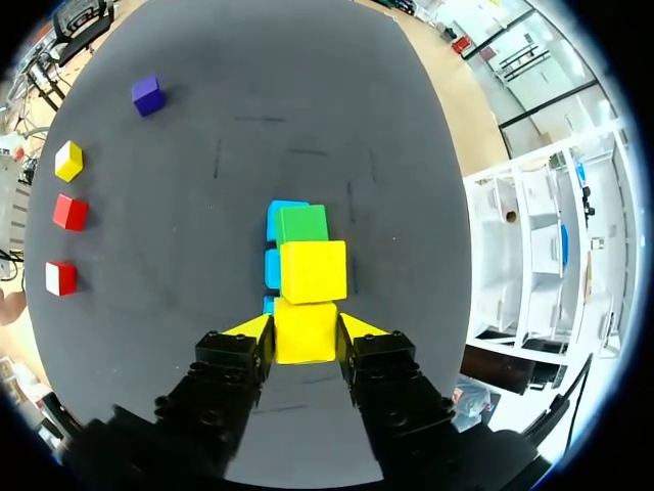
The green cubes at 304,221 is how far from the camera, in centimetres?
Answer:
13.6 centimetres
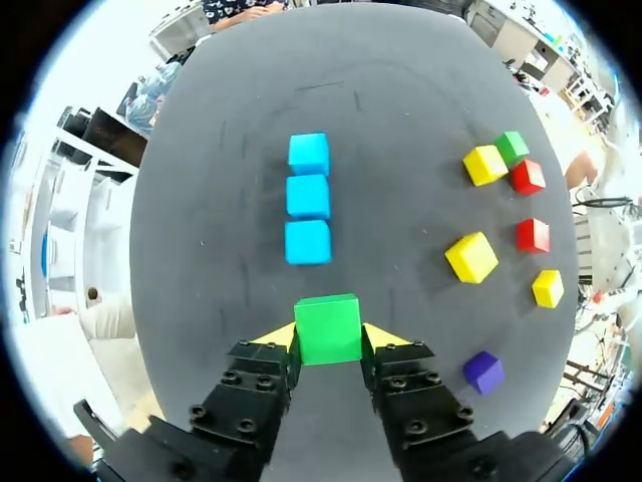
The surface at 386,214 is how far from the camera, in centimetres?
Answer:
18.1 centimetres
